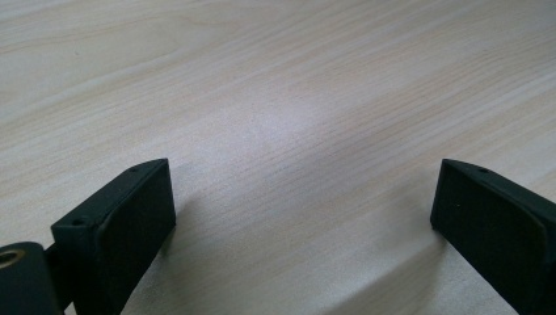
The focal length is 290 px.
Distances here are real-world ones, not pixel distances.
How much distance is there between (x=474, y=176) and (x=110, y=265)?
0.341 feet

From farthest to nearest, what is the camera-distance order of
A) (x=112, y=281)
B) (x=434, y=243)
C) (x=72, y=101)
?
(x=72, y=101) > (x=434, y=243) > (x=112, y=281)

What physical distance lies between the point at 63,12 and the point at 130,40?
0.199 ft

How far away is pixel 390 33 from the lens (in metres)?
0.189

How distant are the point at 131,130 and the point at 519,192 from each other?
0.165 meters

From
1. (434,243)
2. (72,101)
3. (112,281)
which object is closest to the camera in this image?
(112,281)

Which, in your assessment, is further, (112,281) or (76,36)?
(76,36)

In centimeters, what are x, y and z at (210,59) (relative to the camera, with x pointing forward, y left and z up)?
(17.6, 4.2, 6.1)

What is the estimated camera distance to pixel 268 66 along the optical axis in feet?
0.571

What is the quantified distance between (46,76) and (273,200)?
0.158 metres

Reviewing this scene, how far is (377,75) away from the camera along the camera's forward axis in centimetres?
17.2

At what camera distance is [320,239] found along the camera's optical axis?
5.11 inches

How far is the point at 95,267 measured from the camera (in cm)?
6.6

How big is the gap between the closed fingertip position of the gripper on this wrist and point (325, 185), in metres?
0.032

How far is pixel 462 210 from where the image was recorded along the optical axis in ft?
0.303

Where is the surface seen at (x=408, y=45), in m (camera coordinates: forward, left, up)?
(0.184, -0.085, 0.073)

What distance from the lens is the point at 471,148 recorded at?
0.153m

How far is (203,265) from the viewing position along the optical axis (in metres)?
0.124

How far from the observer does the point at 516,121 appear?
0.161 metres

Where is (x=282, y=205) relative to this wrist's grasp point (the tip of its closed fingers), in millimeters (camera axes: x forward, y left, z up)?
(23, 7, -15)

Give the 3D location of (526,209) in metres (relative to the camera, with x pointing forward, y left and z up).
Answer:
(0.071, -0.062, -0.013)

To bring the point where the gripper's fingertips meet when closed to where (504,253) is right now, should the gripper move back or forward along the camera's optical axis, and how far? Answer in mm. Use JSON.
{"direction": "back", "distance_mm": 36}

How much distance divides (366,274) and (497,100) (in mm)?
132

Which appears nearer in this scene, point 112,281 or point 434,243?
point 112,281

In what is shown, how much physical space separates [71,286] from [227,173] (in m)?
0.083

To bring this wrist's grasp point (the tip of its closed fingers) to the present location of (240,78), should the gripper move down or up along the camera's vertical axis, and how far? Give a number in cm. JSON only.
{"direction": "up", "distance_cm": 5.5}
